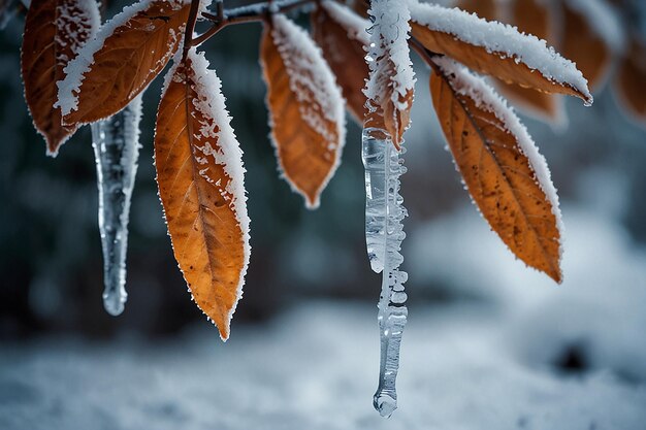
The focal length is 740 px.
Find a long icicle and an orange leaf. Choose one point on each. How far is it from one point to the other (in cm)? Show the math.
Long icicle: pixel (385, 254), depth ≈ 20.2 cm
Orange leaf: pixel (202, 188), depth ≈ 19.4 cm
Difference in the image plane ≈ 5.2 cm
Depth difference = 20.2 - 19.4 = 0.8 cm
Straight-line distance = √(difference in the image plane² + depth difference²) = √(5.2² + 0.8²) = 5.3 cm
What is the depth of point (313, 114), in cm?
25.2
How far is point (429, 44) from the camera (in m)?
0.220
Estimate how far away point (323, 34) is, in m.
0.266
